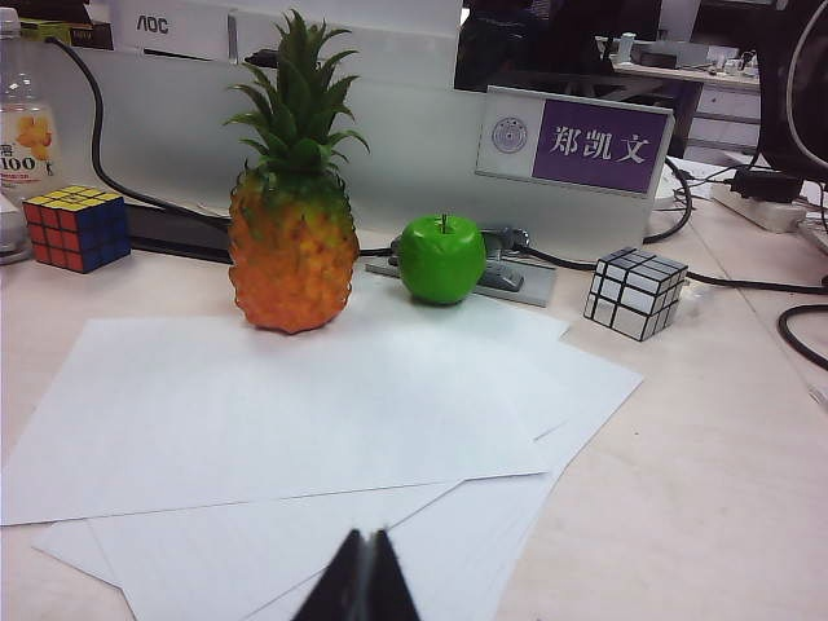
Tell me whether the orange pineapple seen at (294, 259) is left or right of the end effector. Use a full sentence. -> Relative to my fingers, the orange pineapple seen at (294, 259) is on my left.
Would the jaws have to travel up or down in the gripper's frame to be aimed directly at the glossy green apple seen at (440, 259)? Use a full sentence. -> For pointing at the glossy green apple seen at (440, 259), the required vertical shift in the gripper's own frame is down.
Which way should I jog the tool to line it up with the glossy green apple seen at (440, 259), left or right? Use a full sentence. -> To line up with the glossy green apple seen at (440, 259), the gripper must shift right.
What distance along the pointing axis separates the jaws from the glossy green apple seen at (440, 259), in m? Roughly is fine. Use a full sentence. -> The axial distance from the jaws to the glossy green apple seen at (440, 259) is 0.38 metres.
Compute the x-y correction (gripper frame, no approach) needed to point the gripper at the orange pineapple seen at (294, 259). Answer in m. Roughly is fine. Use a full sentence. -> To line the gripper up with the orange pineapple seen at (294, 259) in its own frame, it should move 0.09 metres to the left and 0.11 metres down.
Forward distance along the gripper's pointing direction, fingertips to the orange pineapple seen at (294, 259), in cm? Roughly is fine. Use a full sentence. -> The forward offset of the orange pineapple seen at (294, 259) from the gripper's fingertips along the gripper's pointing direction is 32 centimetres.
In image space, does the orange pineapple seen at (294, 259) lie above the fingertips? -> Yes.
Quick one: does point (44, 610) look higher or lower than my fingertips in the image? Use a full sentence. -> In the image, point (44, 610) appears lower than the fingertips.
